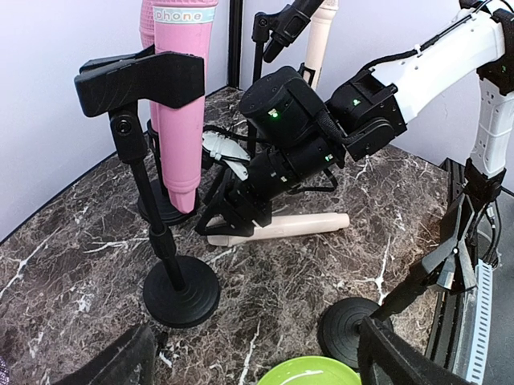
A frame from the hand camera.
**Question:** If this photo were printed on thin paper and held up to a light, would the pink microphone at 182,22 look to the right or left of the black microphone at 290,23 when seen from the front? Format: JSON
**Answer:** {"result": "left"}

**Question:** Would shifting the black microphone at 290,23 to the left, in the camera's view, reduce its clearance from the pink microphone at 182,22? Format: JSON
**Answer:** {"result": "yes"}

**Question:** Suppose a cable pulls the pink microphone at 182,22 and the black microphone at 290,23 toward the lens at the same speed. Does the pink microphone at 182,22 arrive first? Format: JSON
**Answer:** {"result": "yes"}

